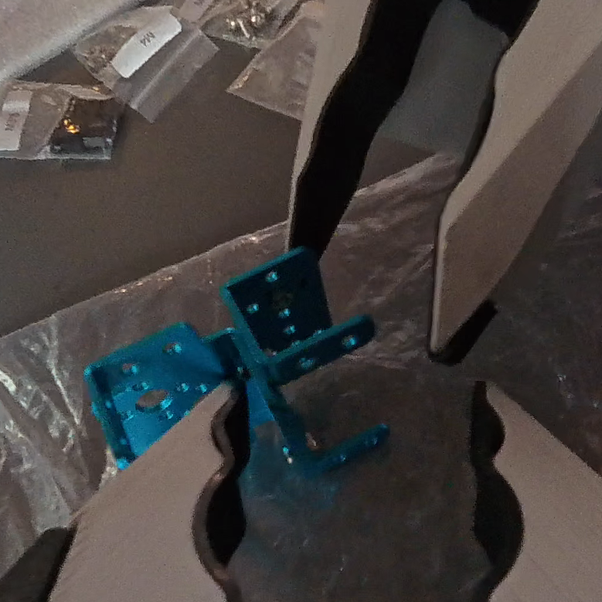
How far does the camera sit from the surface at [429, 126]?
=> I'd estimate 17.3 centimeters.
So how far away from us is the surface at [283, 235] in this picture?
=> The depth is 22.3 centimeters.
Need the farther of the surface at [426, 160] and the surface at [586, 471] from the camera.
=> It's the surface at [426, 160].
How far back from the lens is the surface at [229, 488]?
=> Depth: 10.0 centimeters.
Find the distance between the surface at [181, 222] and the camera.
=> The surface at [181, 222] sits about 23.6 centimeters away.
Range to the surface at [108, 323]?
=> The surface at [108, 323] sits about 21.4 centimeters away.
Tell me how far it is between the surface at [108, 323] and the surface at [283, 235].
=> My estimate is 6.5 centimeters.
